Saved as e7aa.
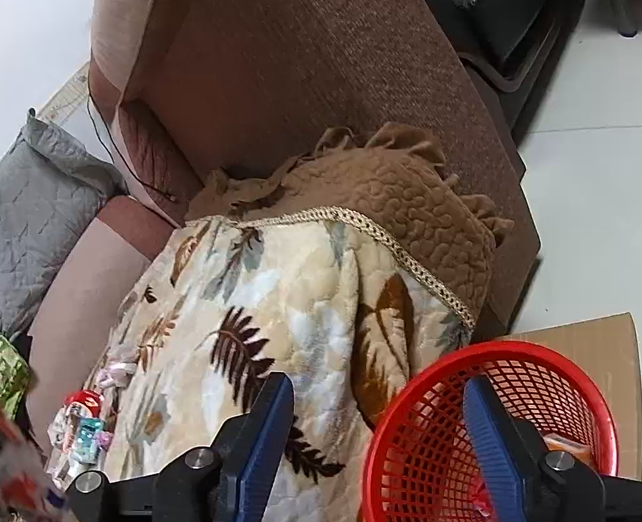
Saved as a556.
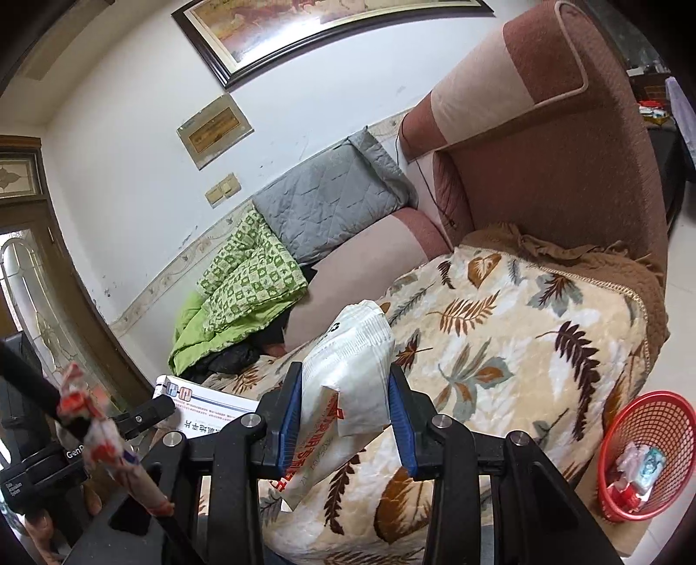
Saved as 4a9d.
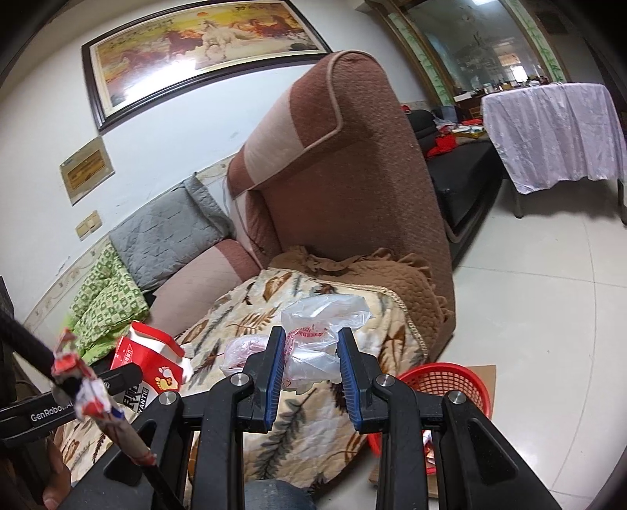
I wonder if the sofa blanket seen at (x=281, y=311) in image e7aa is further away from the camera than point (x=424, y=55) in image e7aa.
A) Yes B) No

B) No

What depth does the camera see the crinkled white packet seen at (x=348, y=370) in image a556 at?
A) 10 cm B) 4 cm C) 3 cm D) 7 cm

A) 10 cm

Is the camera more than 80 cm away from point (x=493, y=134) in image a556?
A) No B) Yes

A) No

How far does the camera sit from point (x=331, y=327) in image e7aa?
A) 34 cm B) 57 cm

A) 34 cm

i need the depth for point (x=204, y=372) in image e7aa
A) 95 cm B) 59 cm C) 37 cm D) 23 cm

C) 37 cm

